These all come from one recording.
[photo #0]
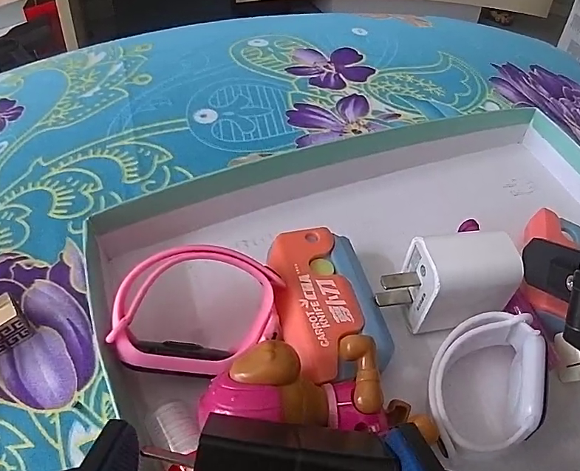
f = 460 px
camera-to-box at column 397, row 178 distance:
255 millimeters
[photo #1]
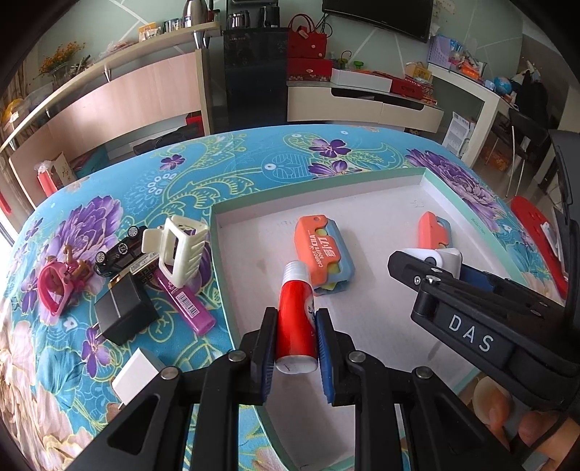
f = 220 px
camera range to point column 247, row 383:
70 millimeters
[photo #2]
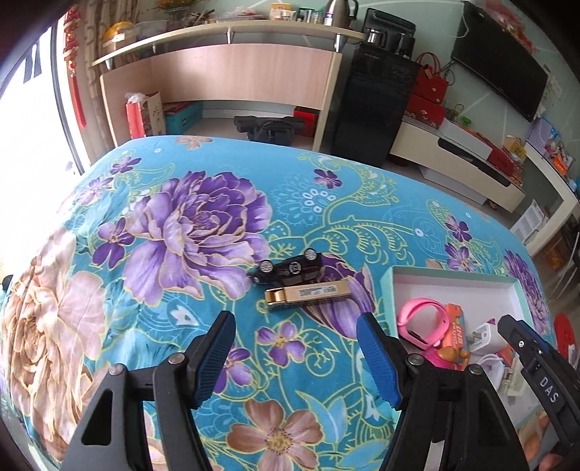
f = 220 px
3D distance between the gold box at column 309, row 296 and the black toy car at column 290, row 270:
28 millimeters
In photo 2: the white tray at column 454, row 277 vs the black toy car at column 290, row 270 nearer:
the black toy car
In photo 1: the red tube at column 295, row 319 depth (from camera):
108 millimeters
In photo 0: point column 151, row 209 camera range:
202 millimeters
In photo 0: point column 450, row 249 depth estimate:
167 millimeters
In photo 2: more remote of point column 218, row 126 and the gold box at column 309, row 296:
point column 218, row 126
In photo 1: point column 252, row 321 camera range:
162 millimeters
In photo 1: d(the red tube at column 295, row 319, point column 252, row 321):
66 millimeters
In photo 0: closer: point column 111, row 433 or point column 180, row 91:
point column 111, row 433
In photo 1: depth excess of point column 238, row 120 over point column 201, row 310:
882 millimeters
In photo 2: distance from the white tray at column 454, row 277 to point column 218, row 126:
1583 millimeters
